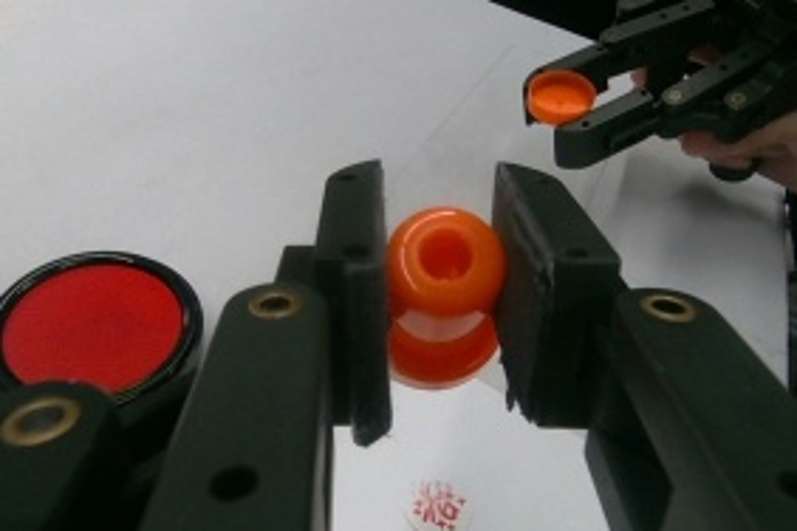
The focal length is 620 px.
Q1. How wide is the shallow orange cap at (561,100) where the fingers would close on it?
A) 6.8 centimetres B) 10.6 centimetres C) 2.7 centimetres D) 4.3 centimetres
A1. C) 2.7 centimetres

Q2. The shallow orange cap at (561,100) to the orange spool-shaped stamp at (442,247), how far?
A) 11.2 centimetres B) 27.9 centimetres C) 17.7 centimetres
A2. C) 17.7 centimetres

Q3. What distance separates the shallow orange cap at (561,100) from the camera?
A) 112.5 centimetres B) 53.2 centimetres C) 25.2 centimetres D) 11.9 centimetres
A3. C) 25.2 centimetres

